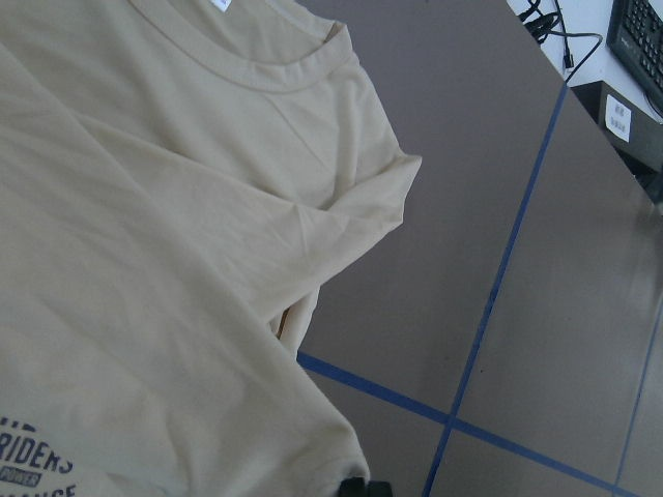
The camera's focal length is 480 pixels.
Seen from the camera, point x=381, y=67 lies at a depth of 0.387 metres.
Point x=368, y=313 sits 0.390 metres from the camera.
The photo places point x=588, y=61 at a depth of 0.767 metres.
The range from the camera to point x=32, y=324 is 0.232 metres.
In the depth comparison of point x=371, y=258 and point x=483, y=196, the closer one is point x=371, y=258.
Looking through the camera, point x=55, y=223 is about 0.236 metres away.
